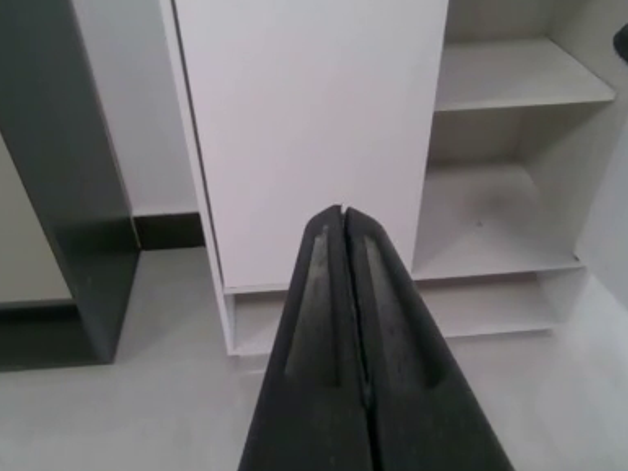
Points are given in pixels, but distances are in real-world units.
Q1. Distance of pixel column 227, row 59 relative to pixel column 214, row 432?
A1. 41.4 centimeters or so.

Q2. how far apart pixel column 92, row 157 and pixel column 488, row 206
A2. About 52.0 centimeters apart.

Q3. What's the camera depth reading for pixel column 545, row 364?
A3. 67.9 centimeters from the camera.

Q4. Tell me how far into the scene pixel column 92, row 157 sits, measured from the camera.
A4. About 67.6 centimeters.

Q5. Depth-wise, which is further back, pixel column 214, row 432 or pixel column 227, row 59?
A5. Pixel column 214, row 432 is further away.

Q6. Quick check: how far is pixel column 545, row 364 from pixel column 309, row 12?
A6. About 51.8 centimeters.

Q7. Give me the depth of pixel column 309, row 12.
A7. It's roughly 42.7 centimeters from the lens.

